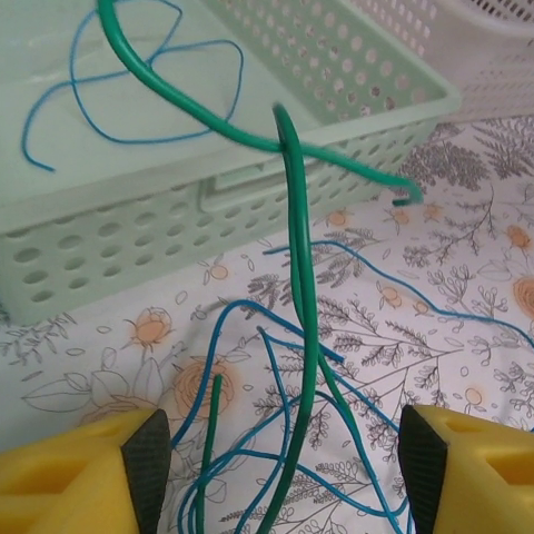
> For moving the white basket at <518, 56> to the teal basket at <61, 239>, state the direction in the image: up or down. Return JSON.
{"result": "down"}
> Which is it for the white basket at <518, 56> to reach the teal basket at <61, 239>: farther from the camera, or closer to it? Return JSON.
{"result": "closer"}
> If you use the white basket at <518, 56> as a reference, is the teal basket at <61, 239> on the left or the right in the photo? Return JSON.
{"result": "left"}
